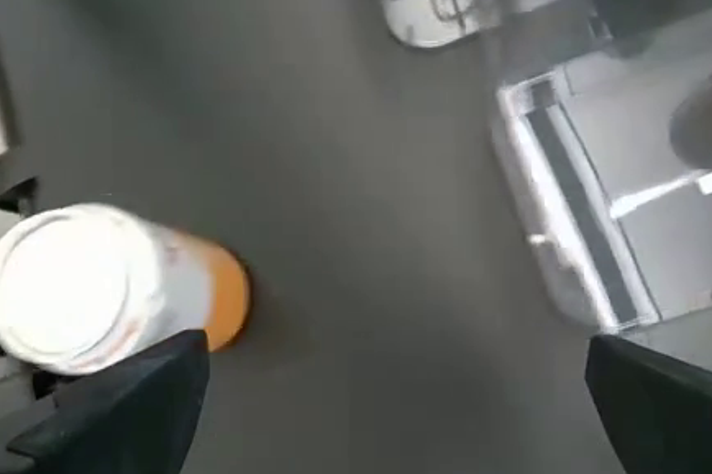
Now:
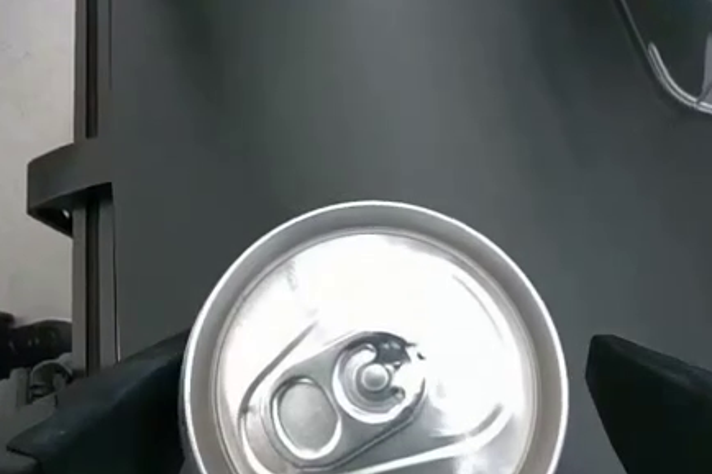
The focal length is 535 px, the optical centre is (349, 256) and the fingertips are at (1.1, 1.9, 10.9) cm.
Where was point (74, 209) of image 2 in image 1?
[19, 199]
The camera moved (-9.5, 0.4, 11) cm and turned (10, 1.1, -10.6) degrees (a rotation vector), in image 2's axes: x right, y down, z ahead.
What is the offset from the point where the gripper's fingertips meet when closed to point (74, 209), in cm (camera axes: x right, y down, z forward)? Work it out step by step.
Same point in image 1: (19, 199)
Lens distortion: small
Corrected for the turn = (19, 199) rotated by (-10, -1.1, 10.6) degrees = (17, 231)
Parallax in x = 17 − 74 = -57 px
Pixels from centre = 17 − 349 = -332 px
Depth = (focal length × move right − pixels from centre × move ahead) ÷ parallax = (535 × (-9.5) − (-332) × 11) ÷ (-57) = (-5082.5 − (-3652)) ÷ (-57) = -1430.5 ÷ (-57) = 25.1 cm
Right of the camera = (x − centre x) × depth ÷ focal length = (74 − 349) × 25.1 ÷ 535 = -12.9 cm
Down from the camera = (y − centre y) × depth ÷ focal length = (209 − 256) × 25.1 ÷ 535 = -2.2 cm
Offset = (right, down, depth) − fingertips = (-12.9, -2.2, 25.1) − (1.1, 1.9, 10.9) = (-14.0, -4.1, 14.2) cm
Would closing now pinch that exact spot? no
